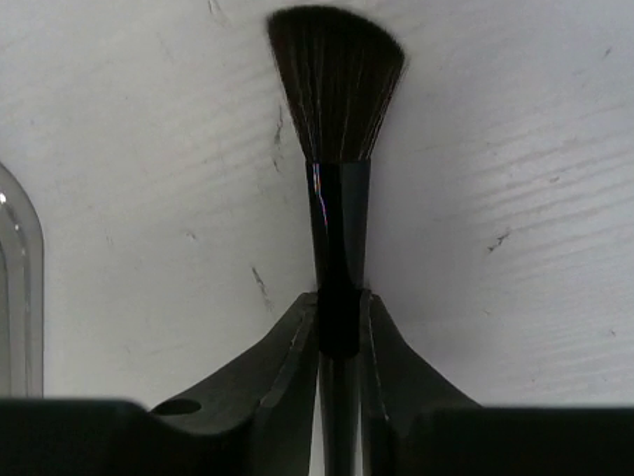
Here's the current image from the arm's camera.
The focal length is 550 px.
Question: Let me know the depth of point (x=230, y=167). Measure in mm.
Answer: About 140 mm.

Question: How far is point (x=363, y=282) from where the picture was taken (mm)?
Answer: About 145 mm.

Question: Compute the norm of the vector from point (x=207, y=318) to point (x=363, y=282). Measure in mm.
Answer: About 47 mm.

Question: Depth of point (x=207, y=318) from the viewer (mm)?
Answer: About 160 mm.

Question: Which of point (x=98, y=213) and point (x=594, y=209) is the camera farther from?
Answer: Point (x=98, y=213).

